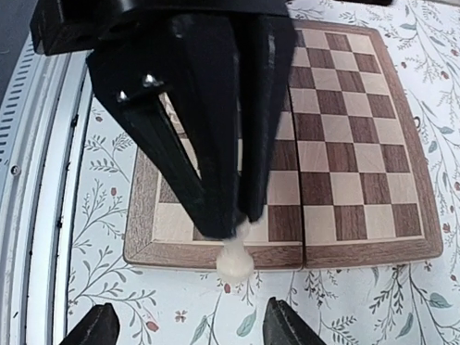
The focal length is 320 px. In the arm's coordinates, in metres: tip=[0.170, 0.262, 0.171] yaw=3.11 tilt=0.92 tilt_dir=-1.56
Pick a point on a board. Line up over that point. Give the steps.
Board: pixel (351, 204)
Spot straight below the gripper: (202, 312)
Error right in the image ≈ 0.132 m
Error up in the image ≈ 0.076 m
Image right, in the arm's axes = (cos(yaw), sin(yaw)) = (cos(3.11), sin(3.11)) = (-1.000, 0.032)
Image up, in the arm's axes = (-sin(yaw), cos(yaw)) = (-0.032, -1.000)
Move = error right × image right + error up × image up = 0.132 × (-1.000, 0.032) + 0.076 × (-0.032, -1.000) = (-0.134, -0.072) m
New position = tip + move = (0.170, 0.262) + (-0.134, -0.072) = (0.036, 0.190) m
Length of the move = √((-0.134)² + (-0.072)²) = 0.152 m
Lined up before moving (within 0.02 m)? 0.152 ≥ 0.02, so no
